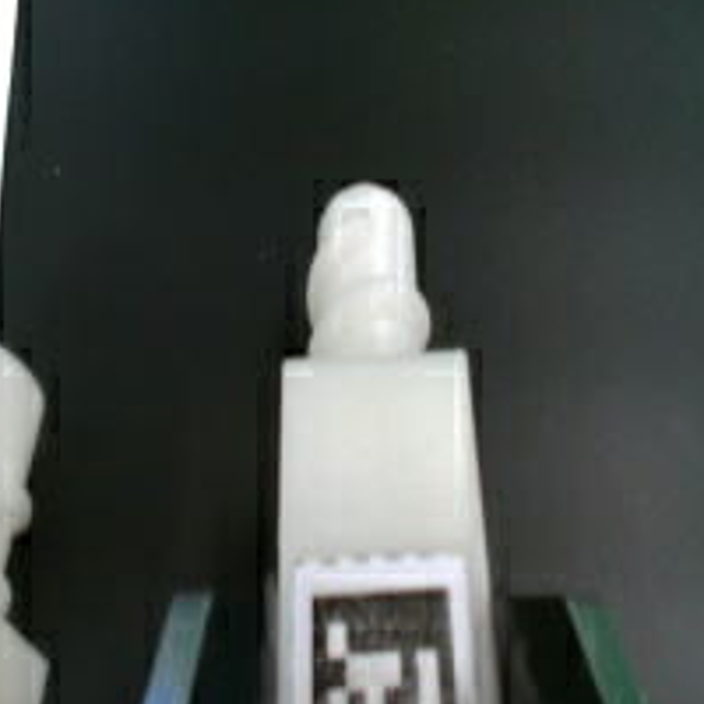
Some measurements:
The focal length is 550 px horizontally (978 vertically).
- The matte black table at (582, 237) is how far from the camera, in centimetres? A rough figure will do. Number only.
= 14
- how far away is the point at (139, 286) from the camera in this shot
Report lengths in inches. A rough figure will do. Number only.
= 5
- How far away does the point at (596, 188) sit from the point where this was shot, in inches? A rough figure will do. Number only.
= 6
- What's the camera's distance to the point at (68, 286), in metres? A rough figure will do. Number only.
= 0.13
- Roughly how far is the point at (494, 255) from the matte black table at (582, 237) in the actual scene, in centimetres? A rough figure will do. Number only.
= 2
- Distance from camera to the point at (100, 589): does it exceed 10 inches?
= No.
